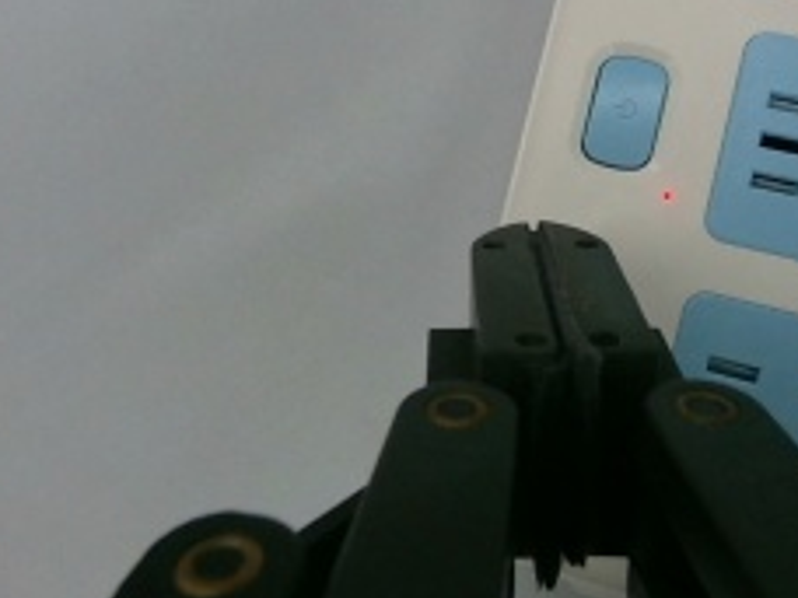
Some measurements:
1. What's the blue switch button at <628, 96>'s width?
11 millimetres
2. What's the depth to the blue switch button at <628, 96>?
124 millimetres
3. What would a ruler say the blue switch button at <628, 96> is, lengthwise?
18 millimetres
